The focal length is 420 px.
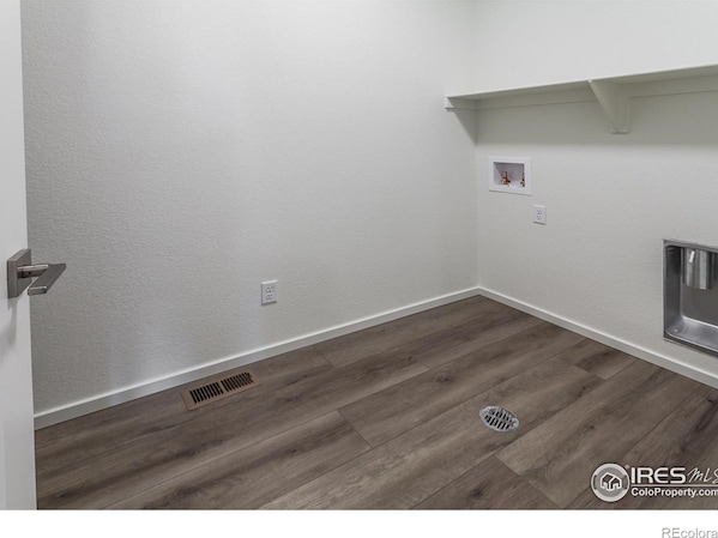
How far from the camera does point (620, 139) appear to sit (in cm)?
209

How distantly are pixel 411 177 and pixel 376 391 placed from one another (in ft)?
4.41

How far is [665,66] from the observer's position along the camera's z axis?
6.12ft

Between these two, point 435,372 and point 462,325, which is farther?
point 462,325

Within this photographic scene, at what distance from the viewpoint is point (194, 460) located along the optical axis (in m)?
1.50

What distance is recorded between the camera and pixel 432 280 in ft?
9.28

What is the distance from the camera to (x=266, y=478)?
4.63ft

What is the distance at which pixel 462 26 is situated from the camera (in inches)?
105

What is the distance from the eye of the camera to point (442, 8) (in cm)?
256

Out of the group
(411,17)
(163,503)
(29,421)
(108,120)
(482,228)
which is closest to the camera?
(29,421)

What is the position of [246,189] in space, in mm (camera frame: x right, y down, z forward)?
(-553, -388, 2031)

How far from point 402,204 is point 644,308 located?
55.3 inches

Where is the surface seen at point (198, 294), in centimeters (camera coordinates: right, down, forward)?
(-77, 12, 198)

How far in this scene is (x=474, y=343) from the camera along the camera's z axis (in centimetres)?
235

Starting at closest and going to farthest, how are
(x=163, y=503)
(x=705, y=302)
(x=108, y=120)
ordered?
(x=163, y=503), (x=108, y=120), (x=705, y=302)

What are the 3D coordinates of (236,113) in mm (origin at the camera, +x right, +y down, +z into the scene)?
(-576, -733, 1948)

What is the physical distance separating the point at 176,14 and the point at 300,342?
1658 millimetres

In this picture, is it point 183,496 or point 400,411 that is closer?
point 183,496

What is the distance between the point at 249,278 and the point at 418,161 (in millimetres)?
1281

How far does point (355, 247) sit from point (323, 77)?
0.93m

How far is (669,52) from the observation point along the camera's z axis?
1857mm

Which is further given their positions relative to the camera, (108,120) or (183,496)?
(108,120)

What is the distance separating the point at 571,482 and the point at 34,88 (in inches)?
91.5
